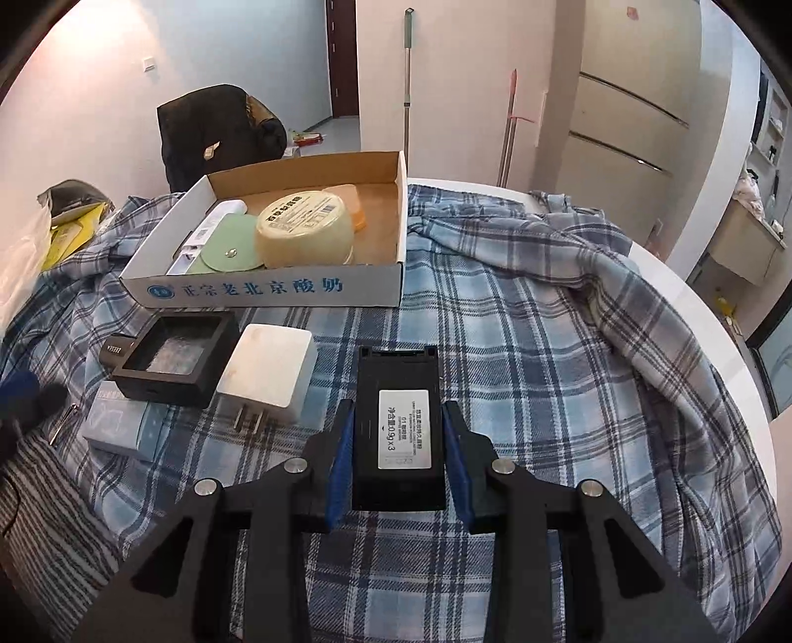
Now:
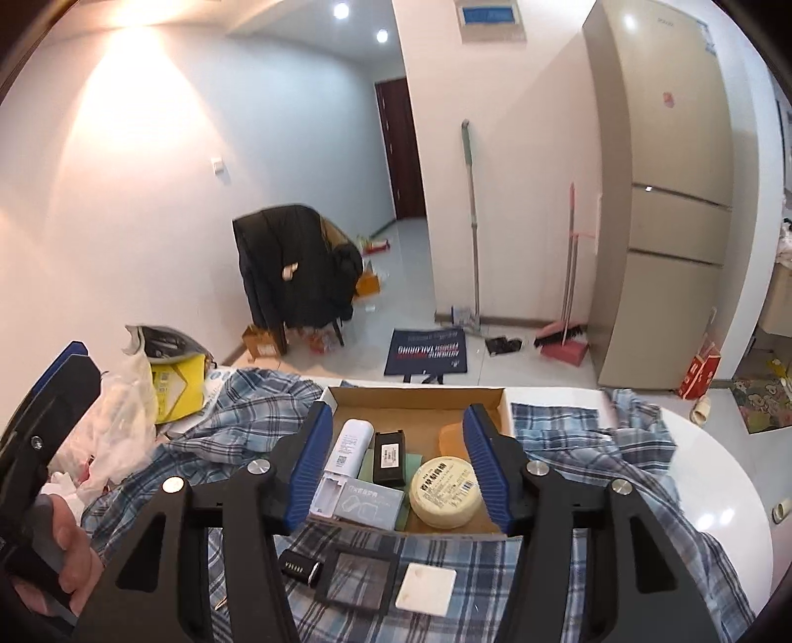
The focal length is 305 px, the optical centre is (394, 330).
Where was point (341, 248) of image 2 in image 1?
[266, 123]
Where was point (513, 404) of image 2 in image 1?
[416, 186]
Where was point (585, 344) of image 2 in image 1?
hidden
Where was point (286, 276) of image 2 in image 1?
[207, 155]
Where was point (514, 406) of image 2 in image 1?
[417, 187]
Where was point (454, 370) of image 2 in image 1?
hidden
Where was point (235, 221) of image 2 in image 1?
[160, 108]
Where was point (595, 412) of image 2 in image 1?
[520, 204]
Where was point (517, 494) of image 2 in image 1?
on the gripper
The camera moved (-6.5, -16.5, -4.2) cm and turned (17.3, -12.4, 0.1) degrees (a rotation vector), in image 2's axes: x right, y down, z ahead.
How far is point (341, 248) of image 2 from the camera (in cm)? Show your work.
Same point in image 1: (266, 123)
Lens distortion: too large to triangulate
Depth by eye ≈ 141.2 cm
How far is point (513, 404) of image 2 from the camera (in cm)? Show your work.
Same point in image 1: (416, 186)
Lens distortion: too large to triangulate
Depth by eye ≈ 38.2 cm
